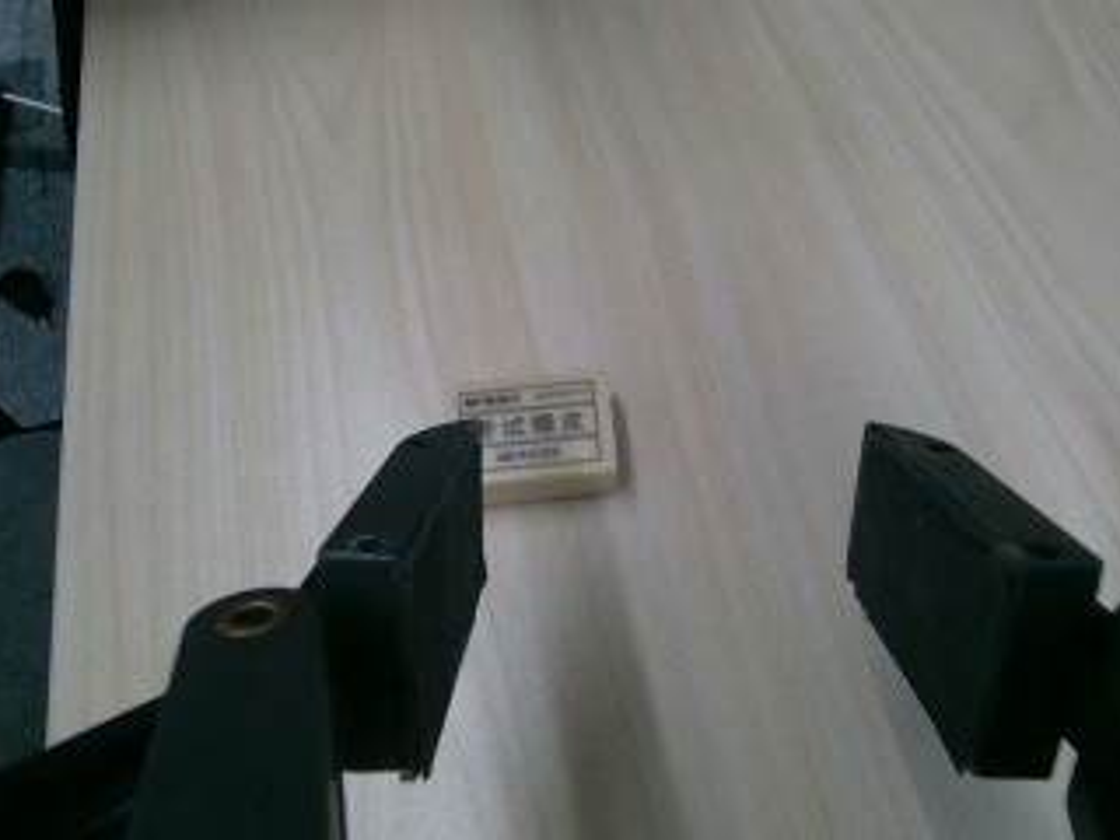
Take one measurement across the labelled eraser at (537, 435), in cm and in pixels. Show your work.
Real span: about 2.4 cm
Endpoints: (532, 381), (544, 499)
Span in pixels = sqrt((544 - 532)^2 + (499 - 381)^2) = 119 px
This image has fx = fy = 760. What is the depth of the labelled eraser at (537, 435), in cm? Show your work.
Depth = focal length * real span / span in pixels = 760 * 2.4 / 119 = 15.3 cm
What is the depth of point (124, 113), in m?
0.20
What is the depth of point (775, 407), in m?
0.16
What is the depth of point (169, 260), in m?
0.18
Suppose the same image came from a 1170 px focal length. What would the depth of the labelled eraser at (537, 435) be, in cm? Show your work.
Depth = focal length * real span / span in pixels = 1170 * 2.4 / 119 = 23.6 cm
